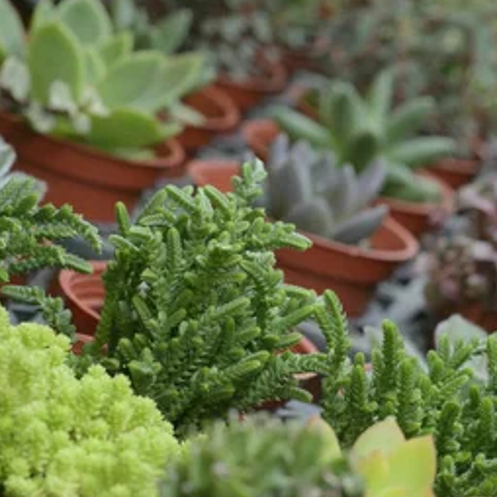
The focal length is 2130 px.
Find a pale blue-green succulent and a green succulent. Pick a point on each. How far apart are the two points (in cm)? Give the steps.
Pale blue-green succulent: at (323, 192), depth ≈ 103.9 cm
Green succulent: at (83, 75), depth ≈ 103.1 cm
Gap across the image ≈ 13.0 cm
Depth gap = 103.9 − 103.1 = 0.8 cm
Total distance = √(gap across the image² + depth gap²) = √(13.0² + 0.8²) = 13.0 cm
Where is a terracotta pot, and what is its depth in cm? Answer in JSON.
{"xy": [73, 163], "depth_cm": 102.5}
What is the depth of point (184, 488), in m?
0.703
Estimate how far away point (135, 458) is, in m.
0.749
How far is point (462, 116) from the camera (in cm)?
129.4
